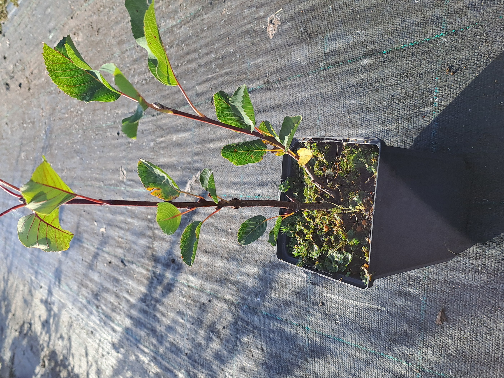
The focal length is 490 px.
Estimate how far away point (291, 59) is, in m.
0.54
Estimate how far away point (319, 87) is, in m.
0.52
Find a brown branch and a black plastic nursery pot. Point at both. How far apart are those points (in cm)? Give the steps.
Brown branch: at (221, 204), depth ≈ 34.8 cm
Black plastic nursery pot: at (405, 212), depth ≈ 36.9 cm
Offset in the image plane ≈ 13.9 cm
Depth offset = 36.9 - 34.8 = 2.1 cm
Total distance = √(offset in the image plane² + depth offset²) = √(13.9² + 2.1²) = 14.1 cm
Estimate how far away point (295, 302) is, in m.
0.55
